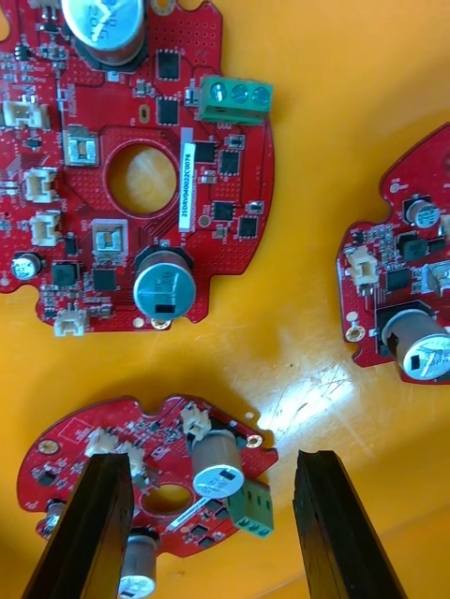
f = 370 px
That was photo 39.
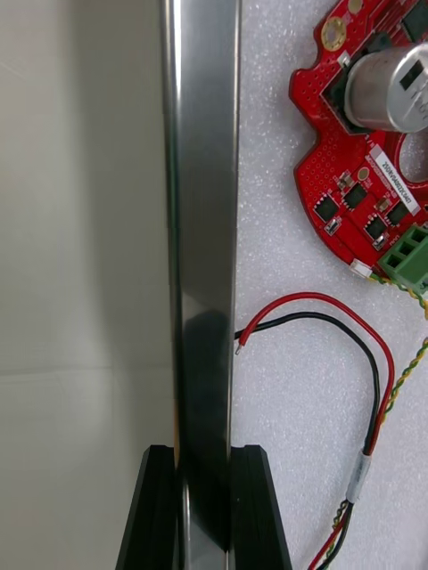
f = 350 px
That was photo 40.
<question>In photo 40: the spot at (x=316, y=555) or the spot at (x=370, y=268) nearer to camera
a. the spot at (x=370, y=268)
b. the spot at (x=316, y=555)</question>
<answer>a.</answer>
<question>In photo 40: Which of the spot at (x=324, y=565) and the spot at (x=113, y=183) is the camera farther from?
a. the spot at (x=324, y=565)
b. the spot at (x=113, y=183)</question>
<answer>a.</answer>
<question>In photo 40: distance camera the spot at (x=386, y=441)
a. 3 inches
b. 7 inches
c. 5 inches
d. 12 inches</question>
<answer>b.</answer>
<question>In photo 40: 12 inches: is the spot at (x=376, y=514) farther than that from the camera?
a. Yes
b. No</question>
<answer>b.</answer>
